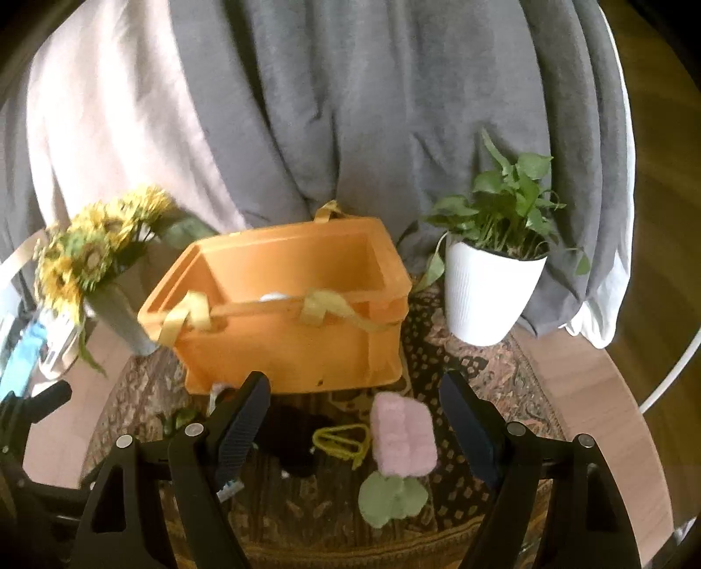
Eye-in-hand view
Input: From where the camera stands, is point <385, 278> or point <300, 176> closer?
Output: Point <385, 278>
Input: How far from the camera would you say point <516, 493> is?
Output: 4.4 centimeters
Input: Say the depth of point <354, 338>.
Output: 27.4 centimeters
Input: Please tell me the depth of point <526, 230> as seen from the camera.
Output: 25.8 centimeters
Input: Give the depth of point <268, 102> relative to the camera.
Output: 28.5 centimeters
Input: Please report the distance between the lens and point <512, 265>.
Output: 25.9 centimeters
